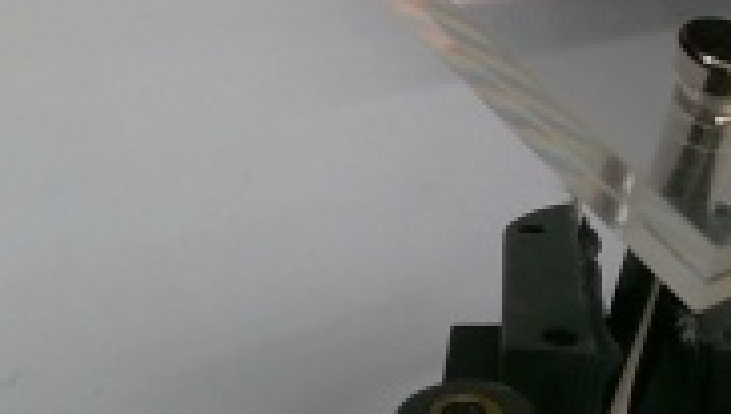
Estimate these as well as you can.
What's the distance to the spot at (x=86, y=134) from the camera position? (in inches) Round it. Somewhere near 6 inches.
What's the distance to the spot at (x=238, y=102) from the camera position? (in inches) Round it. Somewhere near 7 inches.
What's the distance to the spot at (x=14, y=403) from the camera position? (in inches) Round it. Somewhere near 5 inches.
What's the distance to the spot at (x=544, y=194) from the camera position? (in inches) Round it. Somewhere near 7 inches.
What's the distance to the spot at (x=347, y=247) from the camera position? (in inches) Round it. Somewhere near 6 inches.
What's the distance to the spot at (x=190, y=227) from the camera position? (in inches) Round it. Somewhere near 6 inches.
